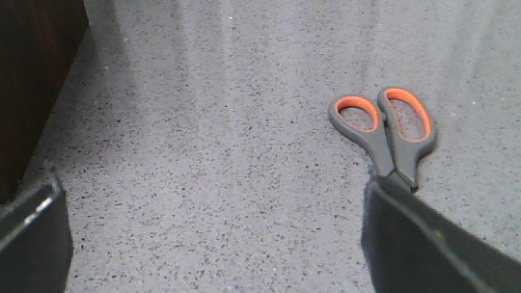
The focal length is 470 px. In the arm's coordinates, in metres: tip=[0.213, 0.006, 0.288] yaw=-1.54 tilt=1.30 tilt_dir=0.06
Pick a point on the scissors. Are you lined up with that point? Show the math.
Scissors: at (396, 153)
Spot straight below the gripper: below the picture
Offset right in the picture ~ 0.116 m
Offset up in the picture ~ 0.170 m
Picture right, in the arm's axes = (cos(yaw), sin(yaw)) = (cos(-1.54), sin(-1.54)) = (0.031, -1.000)
Picture up, in the arm's axes = (-sin(yaw), cos(yaw)) = (1.000, 0.031)
Move = offset right * picture right + offset up * picture up = 0.116 * (0.031, -1.000) + 0.170 * (1.000, 0.031) = (0.174, -0.111) m
Goal = tip + move = (0.213, 0.006) + (0.174, -0.111) = (0.387, -0.105) m
Length of the move = sqrt(0.174**2 + (-0.111)**2) = 0.206 m
Lined up (within 0.02 m)? 0.206 >= 0.02, so no
